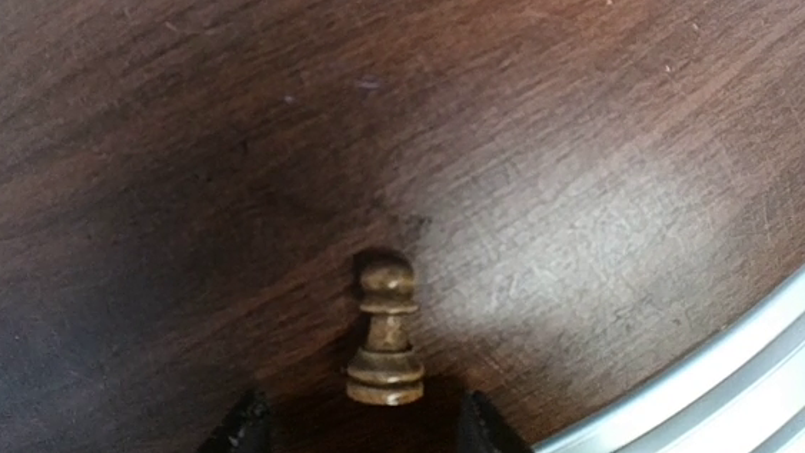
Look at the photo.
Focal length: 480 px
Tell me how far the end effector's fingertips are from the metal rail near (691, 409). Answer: The gap is 0.080 m.
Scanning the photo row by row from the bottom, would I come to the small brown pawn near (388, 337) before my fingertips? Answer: No.
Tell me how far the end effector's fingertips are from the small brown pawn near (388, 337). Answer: The gap is 0.018 m.
